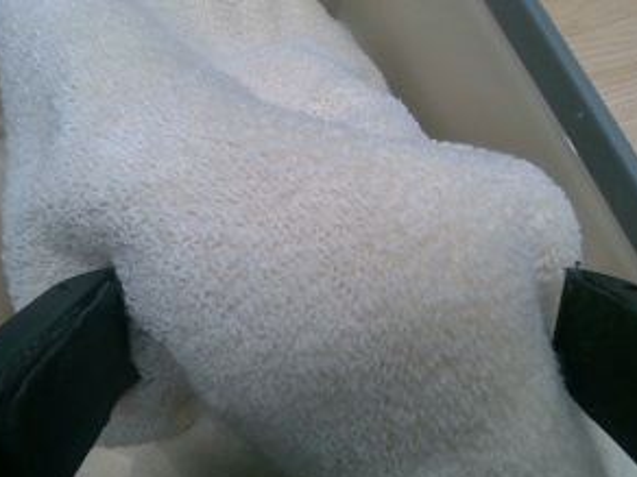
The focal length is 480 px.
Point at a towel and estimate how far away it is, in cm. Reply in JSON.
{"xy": [319, 284], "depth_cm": 7.1}
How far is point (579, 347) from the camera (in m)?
0.083
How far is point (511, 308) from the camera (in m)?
0.077
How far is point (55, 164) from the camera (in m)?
0.079
